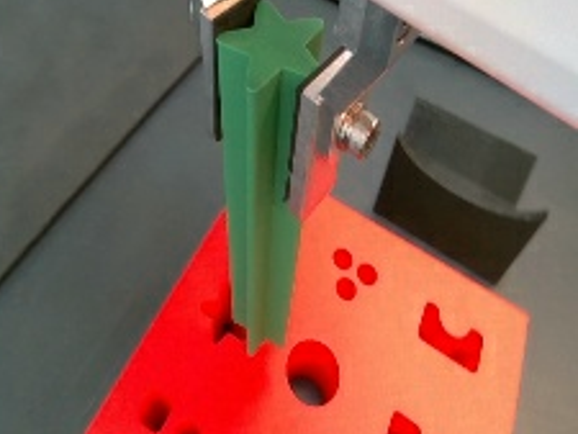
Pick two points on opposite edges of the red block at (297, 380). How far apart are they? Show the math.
Physical span: about 26.1 cm
Edges: (122, 380), (517, 380)
Span in the image = 517 - 122 = 395 px
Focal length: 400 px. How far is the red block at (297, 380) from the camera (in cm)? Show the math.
Depth = focal length * physical span / span in the image = 400 * 26.1 / 395 = 26.4 cm
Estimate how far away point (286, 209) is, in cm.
15.4
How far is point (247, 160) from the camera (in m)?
0.134
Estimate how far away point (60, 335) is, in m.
0.328
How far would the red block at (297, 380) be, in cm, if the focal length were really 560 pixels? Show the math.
Depth = focal length * physical span / span in the image = 560 * 26.1 / 395 = 37.0 cm
